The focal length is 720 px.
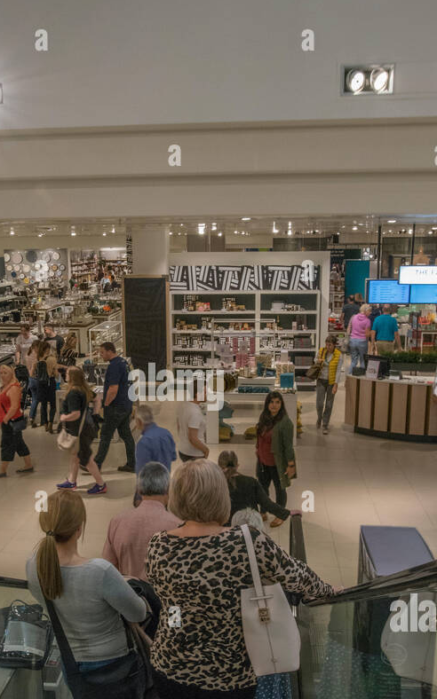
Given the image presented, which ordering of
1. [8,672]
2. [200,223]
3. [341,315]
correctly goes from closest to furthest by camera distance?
[8,672] → [200,223] → [341,315]

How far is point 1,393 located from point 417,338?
12.7 meters

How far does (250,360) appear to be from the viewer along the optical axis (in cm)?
1471

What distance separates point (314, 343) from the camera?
1553cm

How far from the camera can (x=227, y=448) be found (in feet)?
37.0

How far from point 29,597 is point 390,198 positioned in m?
3.93

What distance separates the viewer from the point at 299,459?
1076 centimetres

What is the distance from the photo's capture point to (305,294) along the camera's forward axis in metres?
15.6

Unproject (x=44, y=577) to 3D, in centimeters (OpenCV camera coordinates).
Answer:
(-62, 81, 247)

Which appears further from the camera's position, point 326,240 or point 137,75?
point 326,240

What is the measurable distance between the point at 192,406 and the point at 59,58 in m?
3.61

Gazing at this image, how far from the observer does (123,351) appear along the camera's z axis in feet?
52.1

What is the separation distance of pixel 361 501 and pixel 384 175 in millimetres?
4511

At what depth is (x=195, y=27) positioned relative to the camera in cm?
531

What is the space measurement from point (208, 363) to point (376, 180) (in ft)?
33.0

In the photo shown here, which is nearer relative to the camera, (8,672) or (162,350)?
(8,672)

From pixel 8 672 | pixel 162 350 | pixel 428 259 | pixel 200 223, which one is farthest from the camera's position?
pixel 428 259

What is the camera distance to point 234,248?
25.9m

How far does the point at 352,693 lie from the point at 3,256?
77.5ft

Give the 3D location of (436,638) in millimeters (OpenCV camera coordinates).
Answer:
(735, 975, 2393)

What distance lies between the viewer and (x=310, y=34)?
5.23 metres

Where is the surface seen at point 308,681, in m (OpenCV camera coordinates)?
(0.50, 1.83, 3.83)
